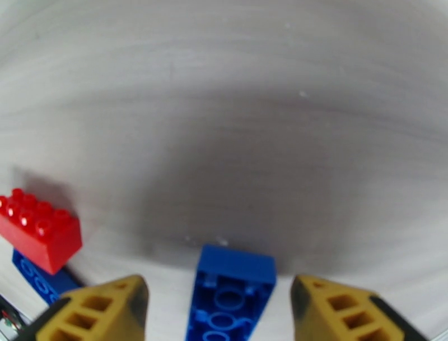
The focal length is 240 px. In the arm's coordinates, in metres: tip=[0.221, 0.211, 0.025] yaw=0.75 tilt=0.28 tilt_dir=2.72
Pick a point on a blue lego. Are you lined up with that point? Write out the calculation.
Blue lego: pixel (235, 281)
Spot straight below the gripper: (227, 289)
Offset right in the image ≈ 0.003 m
Offset up in the image ≈ 0.006 m
Image right, in the arm's axes = (cos(yaw), sin(yaw)) = (cos(0.75), sin(0.75)) = (0.732, 0.682)
Image up, in the arm's axes = (-sin(yaw), cos(yaw)) = (-0.682, 0.732)
Move = offset right × image right + offset up × image up = 0.003 × (0.732, 0.682) + 0.006 × (-0.682, 0.732) = (-0.002, 0.006) m
New position = tip + move = (0.221, 0.211) + (-0.002, 0.006) = (0.219, 0.217) m
Length of the move = √((-0.002)² + 0.006²) = 0.006 m
Lined up (within 0.02 m)? 0.006 < 0.02, so yes
